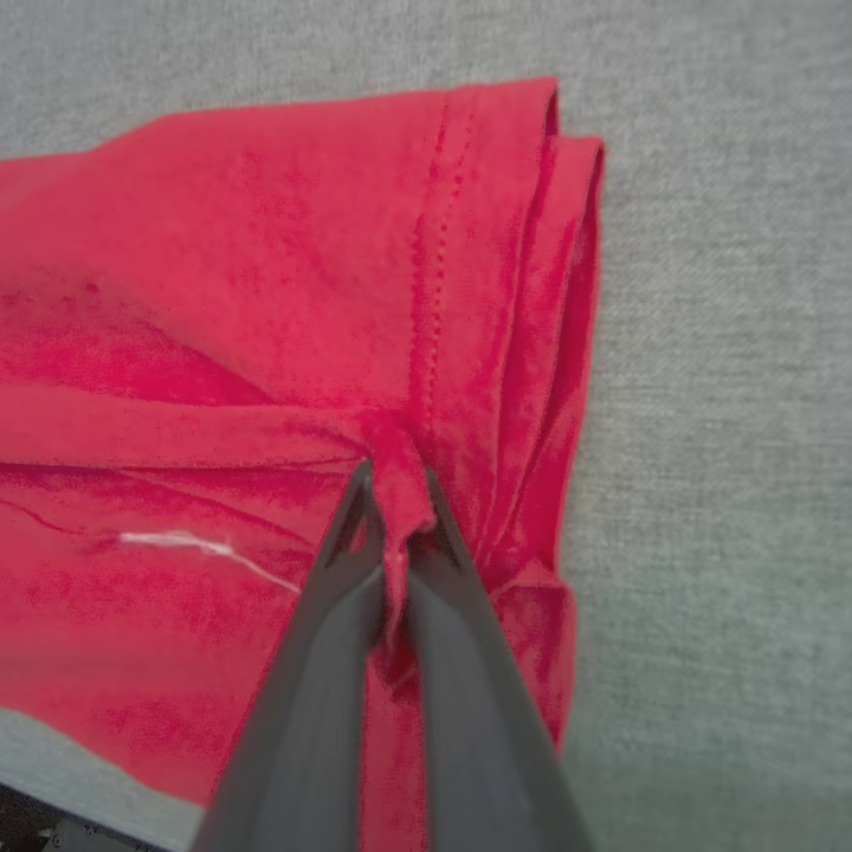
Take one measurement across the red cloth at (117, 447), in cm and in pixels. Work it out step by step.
Actual span ≈ 14.0 cm
Edge pixels: (89, 152), (149, 785)
Apparent span = √((149 − 89)² + (785 − 152)²) = 636 px
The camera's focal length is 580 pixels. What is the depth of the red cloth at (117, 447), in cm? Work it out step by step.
Depth = focal length × actual span ÷ apparent span = 580 × 14.0 ÷ 636 = 12.8 cm
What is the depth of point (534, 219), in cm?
9.6
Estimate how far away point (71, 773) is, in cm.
15.1
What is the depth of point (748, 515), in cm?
9.0
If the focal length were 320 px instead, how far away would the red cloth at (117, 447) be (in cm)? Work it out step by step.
Depth = focal length × actual span ÷ apparent span = 320 × 14.0 ÷ 636 = 7.0 cm
